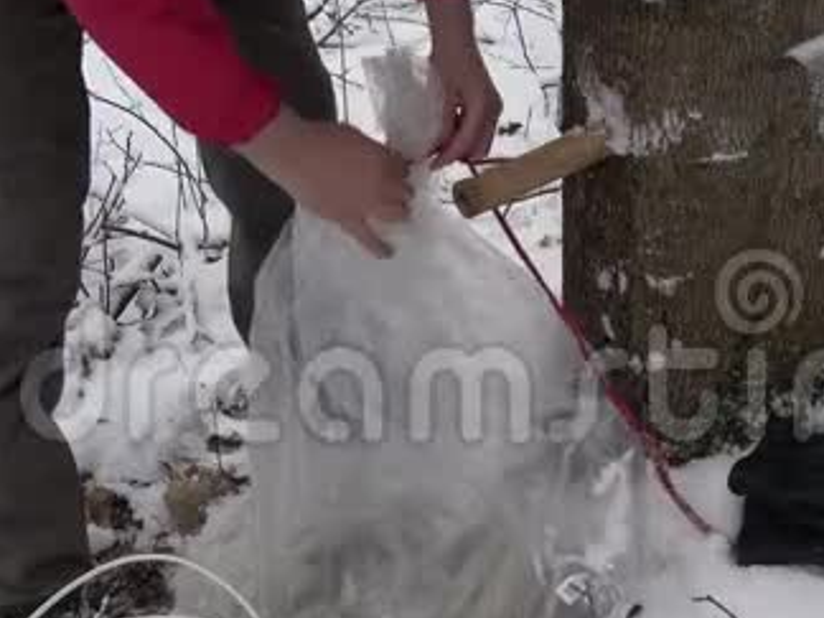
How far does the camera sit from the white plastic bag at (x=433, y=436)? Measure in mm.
I'd say 2235 millimeters.
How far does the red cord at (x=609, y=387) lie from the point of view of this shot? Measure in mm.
Maybe 2273 millimeters.
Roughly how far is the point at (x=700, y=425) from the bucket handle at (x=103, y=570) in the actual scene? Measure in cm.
Roughly 72.2 centimeters.
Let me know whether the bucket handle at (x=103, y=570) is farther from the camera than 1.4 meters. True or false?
true
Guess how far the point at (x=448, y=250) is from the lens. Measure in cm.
It's about 219.2 centimeters away.
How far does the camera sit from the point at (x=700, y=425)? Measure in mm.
2384 millimeters or so.
